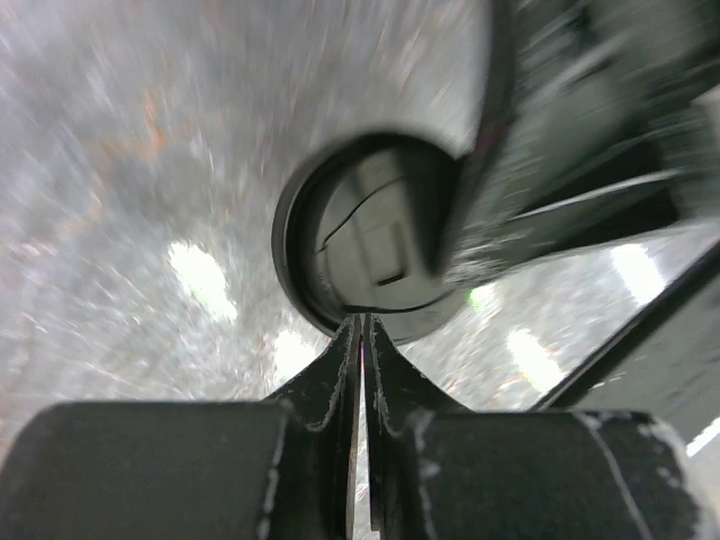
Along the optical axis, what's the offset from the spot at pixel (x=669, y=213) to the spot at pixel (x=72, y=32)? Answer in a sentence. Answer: Measured from the camera, the spot at pixel (x=72, y=32) sits behind the spot at pixel (x=669, y=213) by 87 mm.
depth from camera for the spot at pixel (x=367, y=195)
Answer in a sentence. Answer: The spot at pixel (x=367, y=195) lies at roughly 152 mm from the camera.
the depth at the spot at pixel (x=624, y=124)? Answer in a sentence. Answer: The distance between the camera and the spot at pixel (x=624, y=124) comes out to 111 mm.
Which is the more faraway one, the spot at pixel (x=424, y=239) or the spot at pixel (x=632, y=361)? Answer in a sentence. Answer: Out of the spot at pixel (x=424, y=239) and the spot at pixel (x=632, y=361), the one further from the camera is the spot at pixel (x=632, y=361).
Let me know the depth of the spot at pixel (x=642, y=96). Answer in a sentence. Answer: From the lens, the spot at pixel (x=642, y=96) is about 95 mm away.
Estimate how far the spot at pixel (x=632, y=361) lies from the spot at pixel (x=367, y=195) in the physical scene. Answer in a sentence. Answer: The distance of the spot at pixel (x=367, y=195) from the spot at pixel (x=632, y=361) is about 295 mm.
